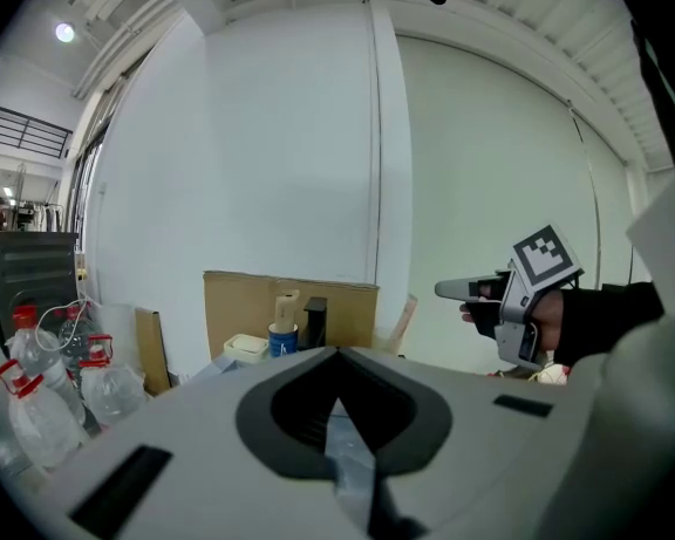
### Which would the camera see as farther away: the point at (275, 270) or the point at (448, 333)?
The point at (448, 333)

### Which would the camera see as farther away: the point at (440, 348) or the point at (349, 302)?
The point at (440, 348)

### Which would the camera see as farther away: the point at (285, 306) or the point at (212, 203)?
The point at (212, 203)

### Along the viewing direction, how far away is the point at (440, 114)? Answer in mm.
587 millimeters

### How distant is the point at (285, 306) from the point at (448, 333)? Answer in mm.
702 millimeters

